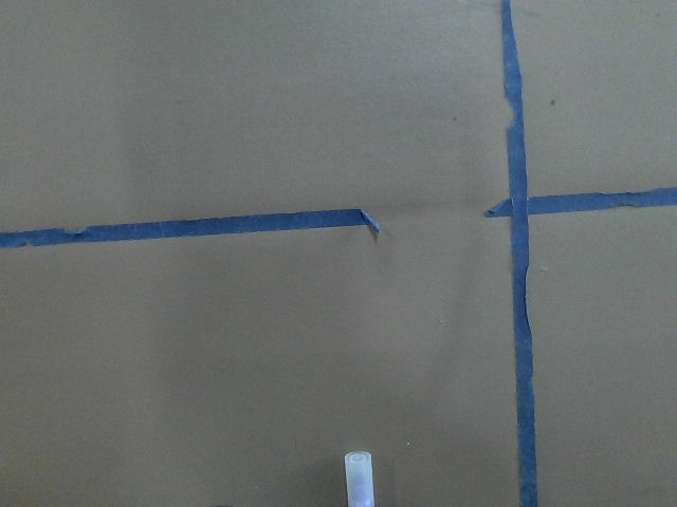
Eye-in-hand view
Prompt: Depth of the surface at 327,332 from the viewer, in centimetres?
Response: 29.3

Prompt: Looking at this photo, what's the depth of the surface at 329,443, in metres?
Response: 0.297

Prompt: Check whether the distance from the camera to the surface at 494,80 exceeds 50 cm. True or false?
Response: false

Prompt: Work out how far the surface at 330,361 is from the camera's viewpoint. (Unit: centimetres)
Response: 29.4

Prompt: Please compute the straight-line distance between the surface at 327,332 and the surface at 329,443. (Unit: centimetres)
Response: 6.8

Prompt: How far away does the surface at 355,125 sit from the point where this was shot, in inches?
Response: 11.2

